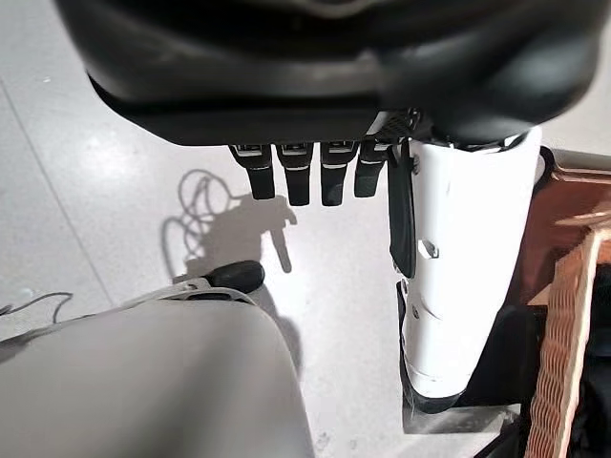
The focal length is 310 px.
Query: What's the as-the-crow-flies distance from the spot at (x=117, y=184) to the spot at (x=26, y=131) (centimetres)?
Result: about 19.5 cm
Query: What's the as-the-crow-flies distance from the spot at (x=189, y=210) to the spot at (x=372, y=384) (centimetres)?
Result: about 51.6 cm
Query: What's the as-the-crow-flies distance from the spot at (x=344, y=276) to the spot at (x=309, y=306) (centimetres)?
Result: about 9.5 cm
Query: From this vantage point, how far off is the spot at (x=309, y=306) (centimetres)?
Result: about 62.7 cm
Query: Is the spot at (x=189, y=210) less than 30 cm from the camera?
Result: no
